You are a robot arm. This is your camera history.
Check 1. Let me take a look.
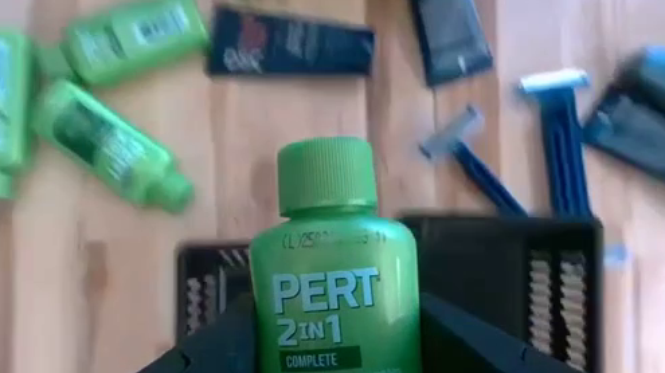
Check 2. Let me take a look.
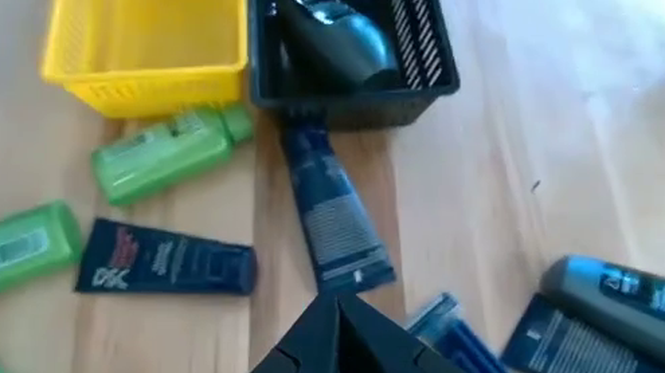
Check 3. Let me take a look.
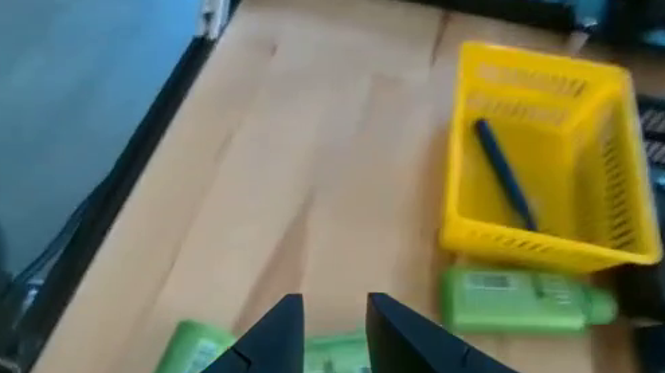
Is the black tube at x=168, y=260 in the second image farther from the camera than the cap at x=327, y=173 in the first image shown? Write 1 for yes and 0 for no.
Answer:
1
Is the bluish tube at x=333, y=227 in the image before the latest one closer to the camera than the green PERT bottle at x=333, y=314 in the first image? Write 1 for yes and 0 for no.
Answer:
0
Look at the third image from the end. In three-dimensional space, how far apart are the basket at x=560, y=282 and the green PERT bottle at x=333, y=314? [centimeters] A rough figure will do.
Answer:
21 cm
